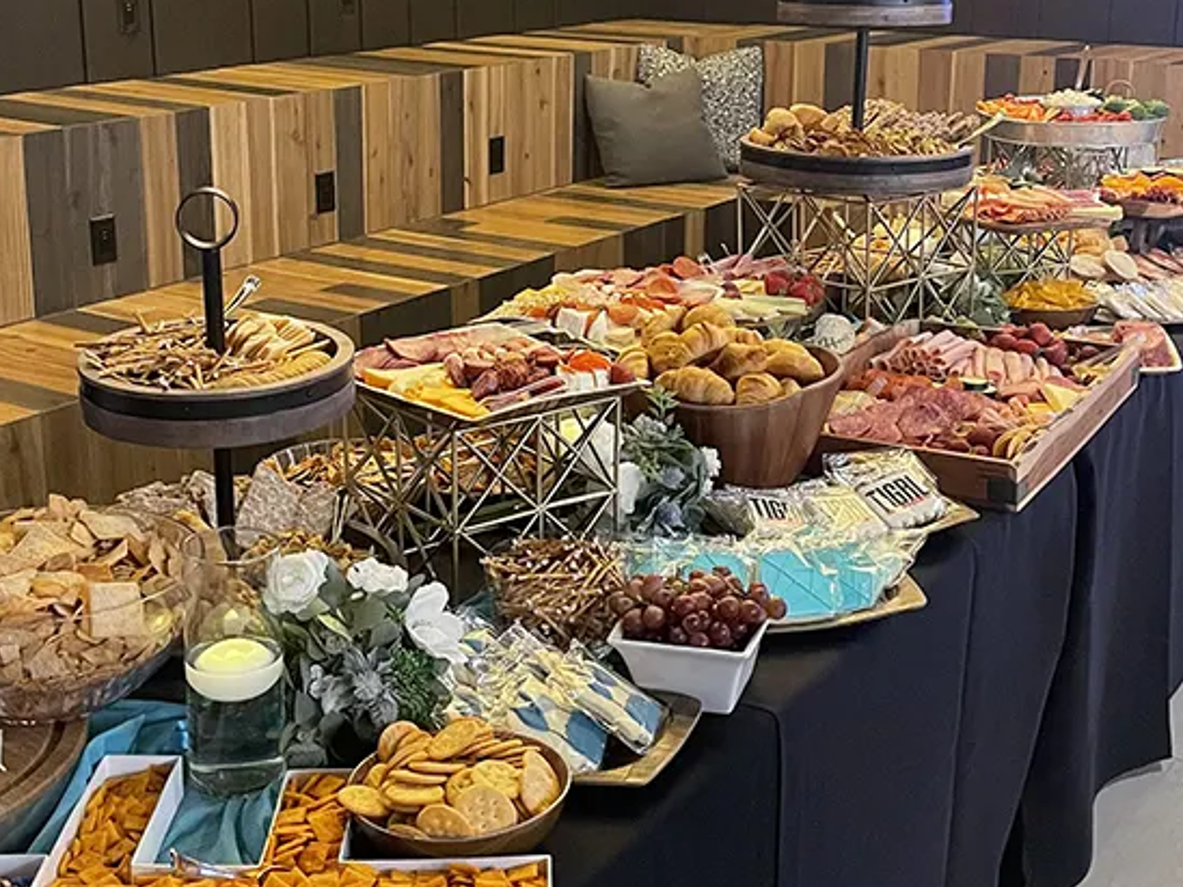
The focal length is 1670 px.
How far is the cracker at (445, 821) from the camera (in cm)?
117.2
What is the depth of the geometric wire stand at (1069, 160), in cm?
344.4
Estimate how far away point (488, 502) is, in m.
1.686
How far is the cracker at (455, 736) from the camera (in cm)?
127.7
